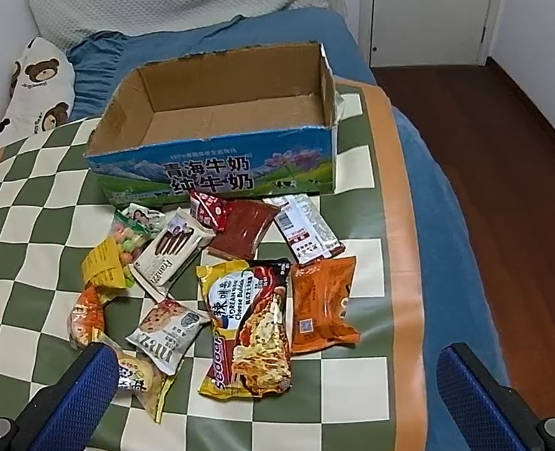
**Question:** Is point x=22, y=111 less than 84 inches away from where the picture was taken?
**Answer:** yes

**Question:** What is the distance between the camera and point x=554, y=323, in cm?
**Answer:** Around 106.4 centimetres.

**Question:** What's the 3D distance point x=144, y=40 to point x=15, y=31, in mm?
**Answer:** Approximately 637 millimetres.

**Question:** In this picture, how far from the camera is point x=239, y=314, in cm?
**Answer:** About 40.0 centimetres.

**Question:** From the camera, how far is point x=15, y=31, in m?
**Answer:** 1.286 metres.

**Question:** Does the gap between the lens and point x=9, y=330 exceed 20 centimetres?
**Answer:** yes

